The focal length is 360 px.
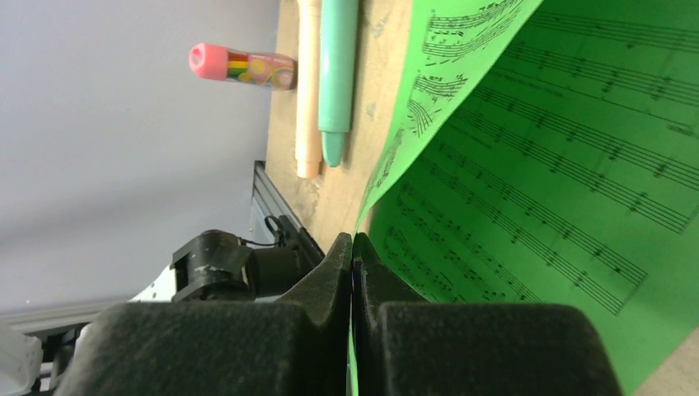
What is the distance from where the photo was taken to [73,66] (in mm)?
509

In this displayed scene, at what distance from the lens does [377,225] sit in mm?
320

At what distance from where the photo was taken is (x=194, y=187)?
66.0 cm

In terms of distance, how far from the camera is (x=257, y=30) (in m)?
0.590

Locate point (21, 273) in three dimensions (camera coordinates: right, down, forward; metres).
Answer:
(-0.563, 0.116, 0.594)

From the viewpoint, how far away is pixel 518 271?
0.640 feet

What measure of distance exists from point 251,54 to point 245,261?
263 mm

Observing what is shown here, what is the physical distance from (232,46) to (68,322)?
0.571m

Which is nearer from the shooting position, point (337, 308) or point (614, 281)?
point (337, 308)

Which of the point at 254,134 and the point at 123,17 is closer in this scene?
the point at 123,17

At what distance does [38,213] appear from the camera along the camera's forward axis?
1.860 feet

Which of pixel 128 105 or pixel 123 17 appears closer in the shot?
pixel 123 17

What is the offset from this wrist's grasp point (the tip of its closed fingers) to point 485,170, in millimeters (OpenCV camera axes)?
(78, -35, 63)

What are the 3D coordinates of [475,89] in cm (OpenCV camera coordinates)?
(7.3, -7.0, 21.8)

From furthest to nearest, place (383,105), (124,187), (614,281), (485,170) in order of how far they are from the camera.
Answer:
(124,187) > (383,105) > (485,170) > (614,281)

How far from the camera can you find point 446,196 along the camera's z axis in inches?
9.58

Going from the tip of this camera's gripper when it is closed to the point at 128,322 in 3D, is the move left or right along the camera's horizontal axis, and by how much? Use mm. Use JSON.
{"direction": "left", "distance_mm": 20}

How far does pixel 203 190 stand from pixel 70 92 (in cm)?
24.4

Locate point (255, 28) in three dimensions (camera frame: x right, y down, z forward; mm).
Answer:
(-166, -290, 588)

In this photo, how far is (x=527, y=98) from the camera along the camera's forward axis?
0.613 ft

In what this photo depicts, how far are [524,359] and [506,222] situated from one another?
0.183m

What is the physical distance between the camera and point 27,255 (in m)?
0.587

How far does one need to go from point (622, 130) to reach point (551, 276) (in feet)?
0.244

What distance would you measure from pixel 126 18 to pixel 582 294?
639 millimetres

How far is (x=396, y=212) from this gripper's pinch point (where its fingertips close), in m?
0.149

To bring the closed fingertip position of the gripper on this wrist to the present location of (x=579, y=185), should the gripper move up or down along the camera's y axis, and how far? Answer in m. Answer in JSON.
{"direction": "up", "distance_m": 0.024}

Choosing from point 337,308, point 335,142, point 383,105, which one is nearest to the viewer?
point 337,308
